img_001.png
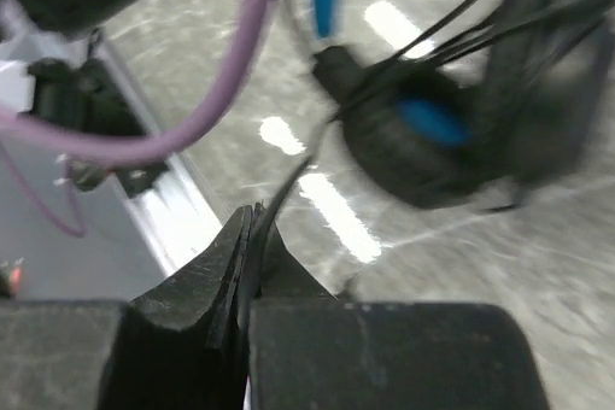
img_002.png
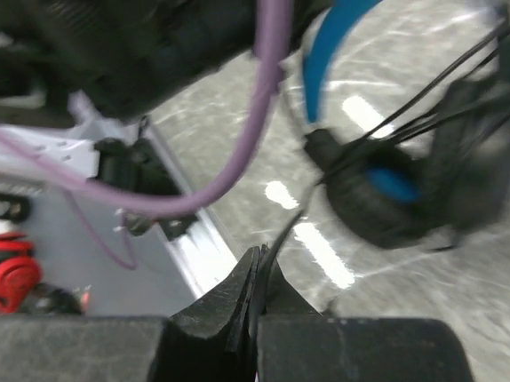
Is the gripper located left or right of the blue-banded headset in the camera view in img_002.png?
left
